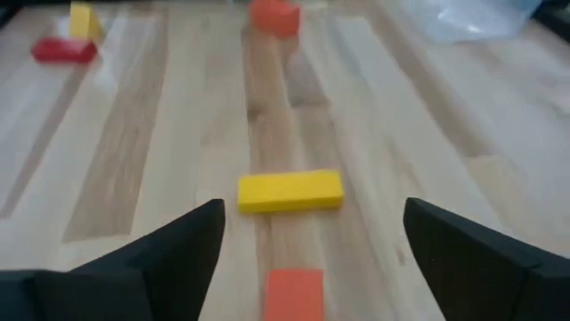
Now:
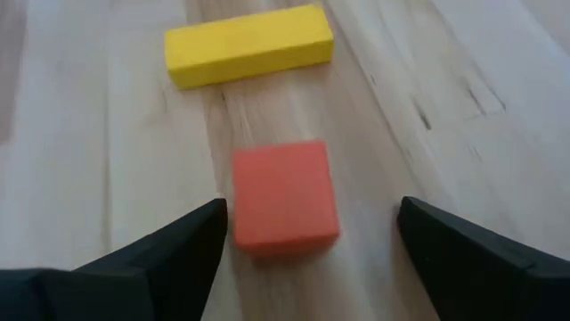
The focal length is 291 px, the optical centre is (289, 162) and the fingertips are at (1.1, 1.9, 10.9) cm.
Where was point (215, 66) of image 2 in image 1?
[268, 204]
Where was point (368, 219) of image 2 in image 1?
out of view
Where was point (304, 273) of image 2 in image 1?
out of view
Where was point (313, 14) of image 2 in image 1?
[332, 177]
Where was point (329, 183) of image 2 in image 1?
[322, 302]
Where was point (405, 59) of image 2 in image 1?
[391, 212]
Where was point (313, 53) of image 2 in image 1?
[330, 201]
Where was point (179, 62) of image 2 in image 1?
[246, 200]
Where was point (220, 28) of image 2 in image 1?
[274, 180]
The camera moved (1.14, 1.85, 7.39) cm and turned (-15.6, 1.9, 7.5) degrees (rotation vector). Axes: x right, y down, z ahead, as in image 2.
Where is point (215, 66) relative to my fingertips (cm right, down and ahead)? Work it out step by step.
Same point in image 1: (268, 204)
Lens distortion: small
Without the rotation = (268, 204) rotated by (15.6, -1.9, -7.5) degrees = (259, 128)
Disparity in y = 128 - 66 = 62 px
Pixels from centre = 128 - 162 = -34 px
Depth = (focal length × move down - pixels from centre × move ahead) / disparity = (291 × 1.85 - (-34) × 7.39) / 62 = (538.35 - (-251.26)) / 62 = 789.61 / 62 = 12.7 cm
Right of the camera = (x - centre x) × depth / focal length = (215 - 289) × 12.7 / 291 = -3.2 cm
Down from the camera = (y - centre y) × depth / focal length = (66 - 162) × 12.7 / 291 = -4.2 cm
Offset = (right, down, depth) - fingertips = (-3.2, -4.2, 12.7) - (1.1, 1.9, 10.9) = (-4.3, -6.1, 1.8) cm
If I closed now, would that point be between the fingertips? no
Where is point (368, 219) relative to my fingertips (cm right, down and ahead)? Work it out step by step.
Same point in image 1: out of view, so can't triangulate
Estimated depth ≈ 10.9 cm
Right of the camera = (x - centre x) × depth / focal length = (368 - 289) × 10.9 / 291 = 3.0 cm
Down from the camera = (y - centre y) × depth / focal length = (219 - 162) × 10.9 / 291 = 2.1 cm
Offset = (right, down, depth) - fingertips = (3.0, 2.1, 10.9) - (1.1, 1.9, 10.9) = (1.9, 0.2, 0.0) cm
If I closed now, would that point be between the fingertips? yes
